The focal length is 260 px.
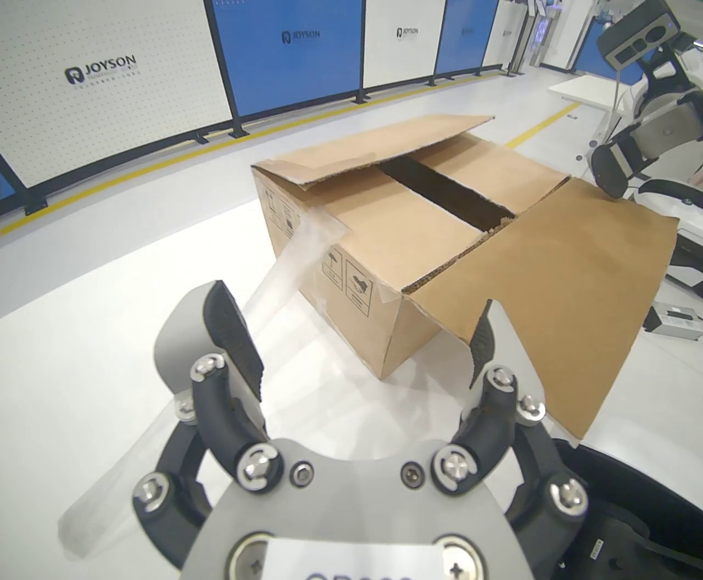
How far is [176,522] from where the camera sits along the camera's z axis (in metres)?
0.056

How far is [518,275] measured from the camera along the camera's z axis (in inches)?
7.68

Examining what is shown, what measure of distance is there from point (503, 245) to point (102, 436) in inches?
17.08

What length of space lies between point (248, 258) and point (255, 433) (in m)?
0.396

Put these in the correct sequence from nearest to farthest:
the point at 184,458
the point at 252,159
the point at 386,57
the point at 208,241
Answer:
the point at 184,458
the point at 208,241
the point at 252,159
the point at 386,57

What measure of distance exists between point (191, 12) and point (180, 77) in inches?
15.86

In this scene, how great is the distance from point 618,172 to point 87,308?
68.4cm

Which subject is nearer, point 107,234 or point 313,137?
point 107,234

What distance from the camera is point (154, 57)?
61.27 inches

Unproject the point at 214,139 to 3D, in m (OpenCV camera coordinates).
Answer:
(-1.217, -1.277, 2.150)

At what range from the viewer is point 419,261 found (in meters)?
0.211

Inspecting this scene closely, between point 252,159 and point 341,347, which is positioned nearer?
point 341,347

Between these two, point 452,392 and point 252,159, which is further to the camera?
point 252,159

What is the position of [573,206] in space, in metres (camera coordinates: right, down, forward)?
(0.219, -0.086, 0.258)

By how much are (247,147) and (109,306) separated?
2176 mm

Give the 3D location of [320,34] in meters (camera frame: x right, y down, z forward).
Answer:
(-0.341, -2.283, 2.208)

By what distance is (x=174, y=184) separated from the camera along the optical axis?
5.610 ft

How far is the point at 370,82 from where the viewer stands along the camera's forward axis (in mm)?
2883

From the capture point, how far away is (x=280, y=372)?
0.309 m

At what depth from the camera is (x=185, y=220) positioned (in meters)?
1.484

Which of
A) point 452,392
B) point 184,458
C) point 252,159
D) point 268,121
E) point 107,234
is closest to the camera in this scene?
point 184,458

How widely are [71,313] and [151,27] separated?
2196 mm

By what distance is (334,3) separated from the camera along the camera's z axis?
6.941 ft
